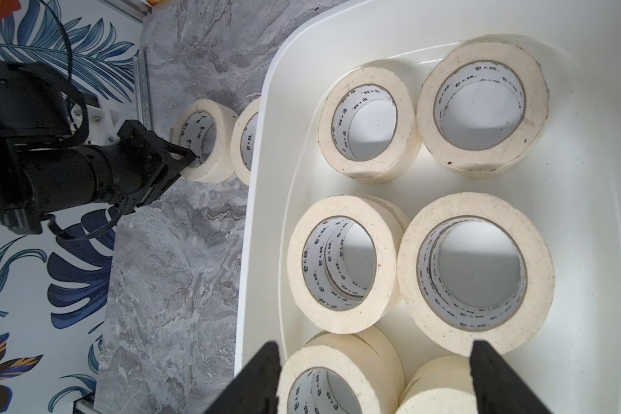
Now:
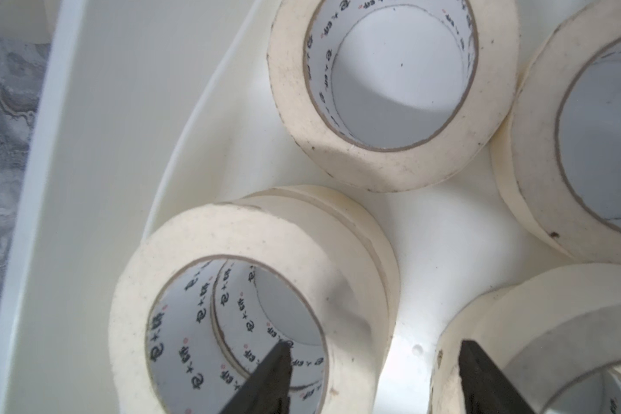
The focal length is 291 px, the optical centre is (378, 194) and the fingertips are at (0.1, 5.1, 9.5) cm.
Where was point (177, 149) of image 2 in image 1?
[289, 193]
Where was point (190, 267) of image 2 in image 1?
[318, 225]
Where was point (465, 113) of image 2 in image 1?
[398, 130]
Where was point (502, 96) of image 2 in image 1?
[410, 117]
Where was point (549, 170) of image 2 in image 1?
[438, 138]
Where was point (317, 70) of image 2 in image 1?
[340, 140]
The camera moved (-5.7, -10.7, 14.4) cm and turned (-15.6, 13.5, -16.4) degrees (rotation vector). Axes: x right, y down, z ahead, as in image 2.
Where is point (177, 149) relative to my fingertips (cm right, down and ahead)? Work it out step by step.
In image 1: (289, 193)
Lens distortion: small
Without the rotation = (289, 193) rotated by (15.6, -13.5, 16.4) degrees = (217, 67)
Shift in y = 67 - 149 = -82 px
Pixels from centre = 67 - 194 = -127 px
Depth = (focal length * move down - pixels from centre * move ahead) / shift = (291 * (-10.7) - (-127) * 14.4) / (-82) = (-3113.7 - (-1828.8)) / (-82) = -1284.9 / (-82) = 15.7 cm
Right of the camera ~ -10.9 cm
Down from the camera ~ -2.2 cm
From the fingertips = (right, down, depth) - fingertips = (-10.9, -2.2, 15.7) - (0.1, 5.1, 9.5) = (-11.0, -7.3, 6.2) cm
If I closed now, would that point be between the fingertips? no
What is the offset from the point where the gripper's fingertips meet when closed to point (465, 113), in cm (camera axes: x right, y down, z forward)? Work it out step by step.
In image 1: (398, 130)
Lens distortion: small
Without the rotation = (398, 130) rotated by (15.6, -13.5, 16.4) degrees = (360, 39)
Shift in x = 360 - 465 = -105 px
Pixels from centre = 360 - 378 = -18 px
Depth = (focal length * move right - pixels from centre * move ahead) / shift = (291 * (-5.7) - (-18) * 14.4) / (-105) = (-1658.7 - (-259.2)) / (-105) = -1399.5 / (-105) = 13.3 cm
Right of the camera ~ 4.0 cm
Down from the camera ~ -3.5 cm
From the fingertips = (right, down, depth) - fingertips = (4.0, -3.5, 13.3) - (0.1, 5.1, 9.5) = (3.9, -8.6, 3.8) cm
If I closed now, would that point be between the fingertips? no
